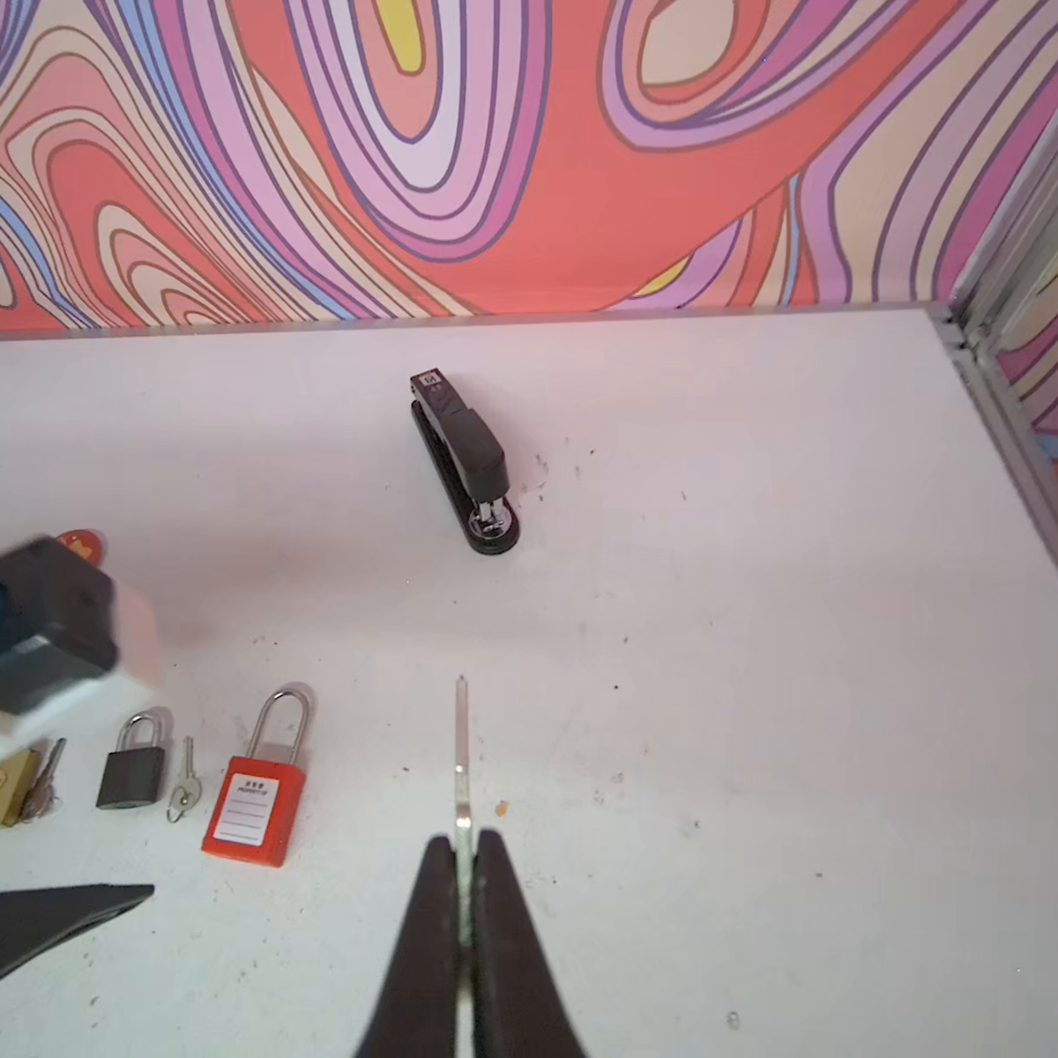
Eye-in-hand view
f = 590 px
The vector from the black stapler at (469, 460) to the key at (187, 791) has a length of 244 millimetres.
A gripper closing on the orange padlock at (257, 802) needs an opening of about 43 millimetres.
